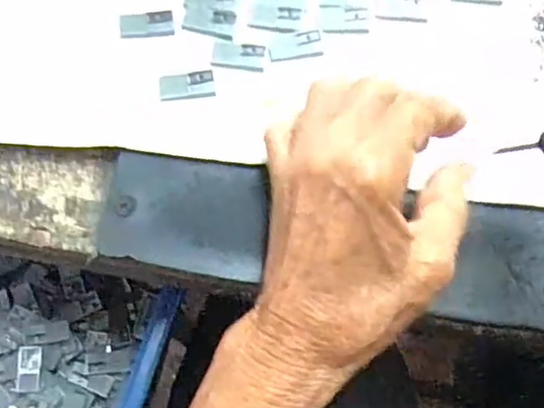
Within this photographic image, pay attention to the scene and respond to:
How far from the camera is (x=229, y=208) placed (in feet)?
0.89

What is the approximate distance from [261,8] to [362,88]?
0.347 ft

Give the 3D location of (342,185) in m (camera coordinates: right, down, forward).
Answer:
(0.023, -0.006, 0.202)

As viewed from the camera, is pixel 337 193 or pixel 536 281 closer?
pixel 337 193

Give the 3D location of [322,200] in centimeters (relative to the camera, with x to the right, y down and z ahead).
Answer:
(1.7, -0.1, 20.7)

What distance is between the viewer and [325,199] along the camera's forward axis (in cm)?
20.6

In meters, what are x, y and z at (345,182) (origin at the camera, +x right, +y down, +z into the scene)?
(0.024, -0.007, 0.201)

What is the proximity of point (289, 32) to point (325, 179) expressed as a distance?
132mm

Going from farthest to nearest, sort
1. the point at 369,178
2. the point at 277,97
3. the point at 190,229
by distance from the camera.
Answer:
the point at 277,97, the point at 190,229, the point at 369,178

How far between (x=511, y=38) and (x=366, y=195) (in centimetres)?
17.4

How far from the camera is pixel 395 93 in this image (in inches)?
8.94

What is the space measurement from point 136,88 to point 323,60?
0.09 metres

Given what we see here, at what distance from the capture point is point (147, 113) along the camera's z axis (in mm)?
293

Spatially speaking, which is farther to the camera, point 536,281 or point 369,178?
point 536,281

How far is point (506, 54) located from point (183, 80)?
16.5 centimetres

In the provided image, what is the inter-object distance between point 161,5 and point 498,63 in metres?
0.17

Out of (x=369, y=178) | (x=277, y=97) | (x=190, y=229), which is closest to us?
(x=369, y=178)

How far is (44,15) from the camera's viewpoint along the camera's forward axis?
31.8cm

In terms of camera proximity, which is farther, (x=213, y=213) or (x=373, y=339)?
(x=213, y=213)

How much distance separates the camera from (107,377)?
1.312ft

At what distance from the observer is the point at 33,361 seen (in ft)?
1.27

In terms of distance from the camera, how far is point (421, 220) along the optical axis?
0.732 feet

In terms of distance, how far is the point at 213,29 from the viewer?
1.023 feet
